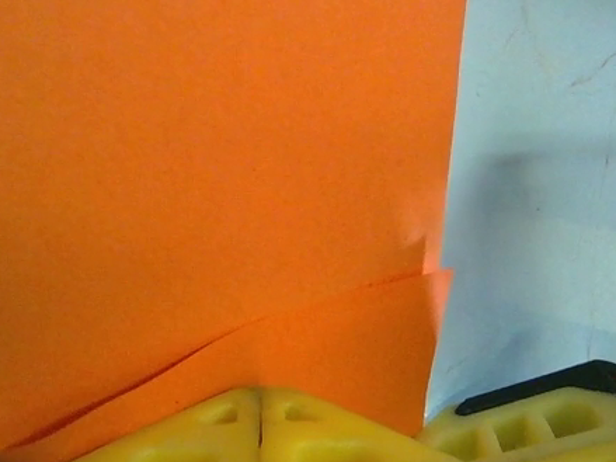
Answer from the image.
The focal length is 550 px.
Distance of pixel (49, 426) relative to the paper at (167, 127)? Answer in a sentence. I'd say 4.2 centimetres.
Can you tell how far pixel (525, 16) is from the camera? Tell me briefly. Approximately 13.9 centimetres.
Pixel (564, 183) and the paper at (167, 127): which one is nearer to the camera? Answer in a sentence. The paper at (167, 127) is in front.
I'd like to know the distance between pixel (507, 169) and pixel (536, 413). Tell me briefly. Around 5.9 centimetres, point to point.
